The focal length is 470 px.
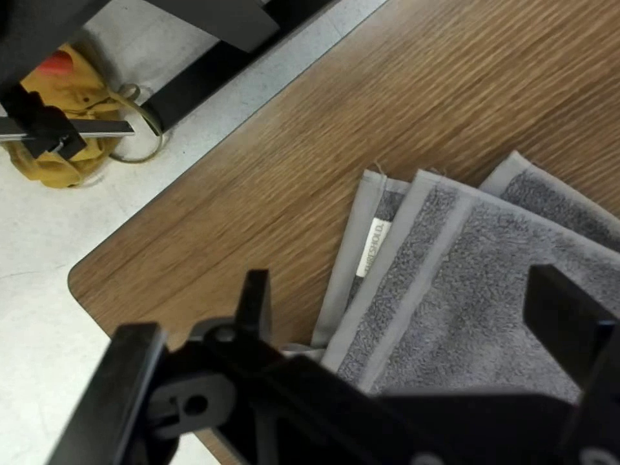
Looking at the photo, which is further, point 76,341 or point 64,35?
point 76,341

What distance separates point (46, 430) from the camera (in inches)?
48.27

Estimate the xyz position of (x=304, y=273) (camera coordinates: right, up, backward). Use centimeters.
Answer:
(-0.4, -2.8, -32.0)

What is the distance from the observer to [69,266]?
110.7 cm

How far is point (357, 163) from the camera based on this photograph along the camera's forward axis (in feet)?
0.976

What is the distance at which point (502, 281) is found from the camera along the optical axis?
0.290m

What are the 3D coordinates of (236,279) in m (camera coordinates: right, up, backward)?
(-0.050, -0.032, -0.327)

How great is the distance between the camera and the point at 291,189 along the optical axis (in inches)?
12.08

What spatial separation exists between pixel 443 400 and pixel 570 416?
0.023m

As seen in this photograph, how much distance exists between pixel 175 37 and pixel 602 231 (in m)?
0.894

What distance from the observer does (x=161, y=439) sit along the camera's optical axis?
11.0 centimetres

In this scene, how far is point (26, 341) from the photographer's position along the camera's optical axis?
1.171 metres

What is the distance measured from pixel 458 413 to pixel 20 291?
127.3 cm

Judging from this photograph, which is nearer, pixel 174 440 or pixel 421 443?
pixel 421 443

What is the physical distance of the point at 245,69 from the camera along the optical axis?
0.939 m

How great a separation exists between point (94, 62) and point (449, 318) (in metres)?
0.945

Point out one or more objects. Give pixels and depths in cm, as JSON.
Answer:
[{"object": "white label", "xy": [374, 247], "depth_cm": 30.4}]

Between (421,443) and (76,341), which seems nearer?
(421,443)
